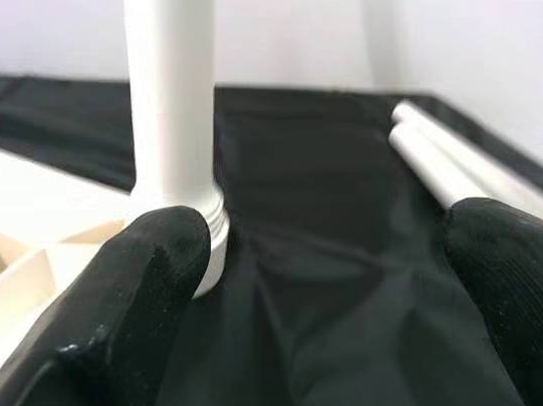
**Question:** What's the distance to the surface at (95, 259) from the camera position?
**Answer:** It's 7.2 centimeters away.

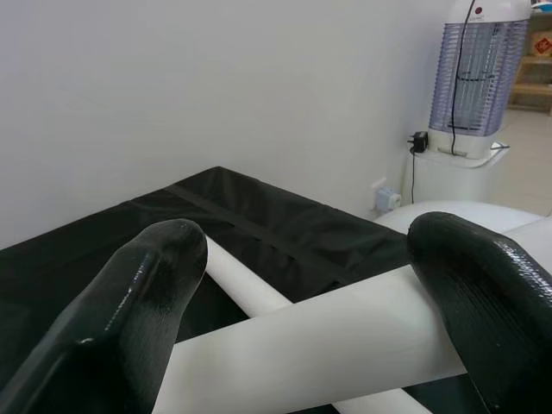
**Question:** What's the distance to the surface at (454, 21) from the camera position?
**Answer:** It's 82.2 centimeters away.

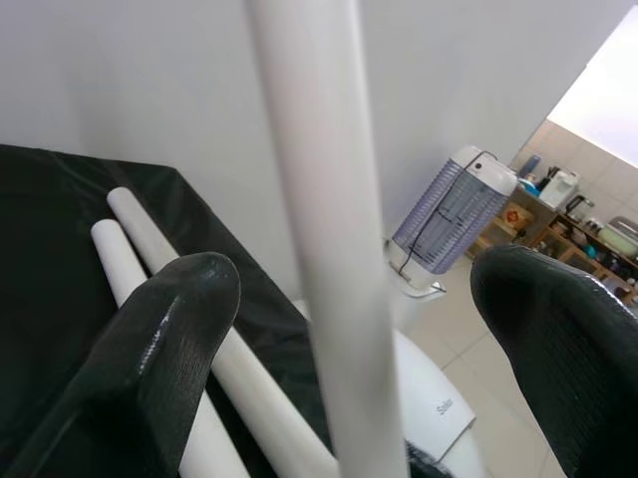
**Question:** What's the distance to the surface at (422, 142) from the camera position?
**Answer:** It's 91.7 centimeters away.

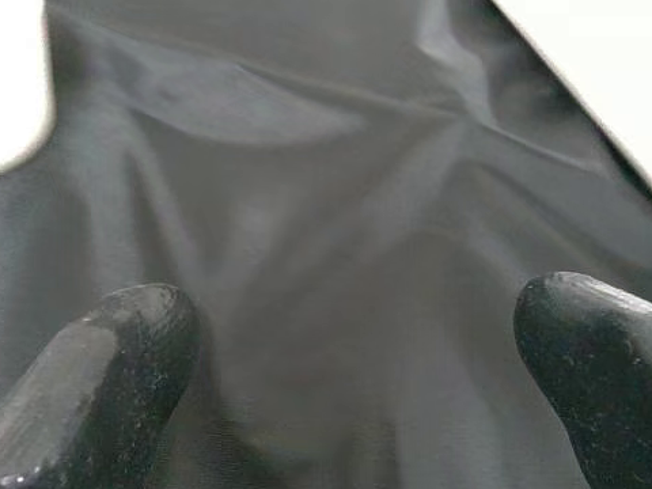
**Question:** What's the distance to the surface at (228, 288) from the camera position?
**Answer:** It's 12.5 centimeters away.

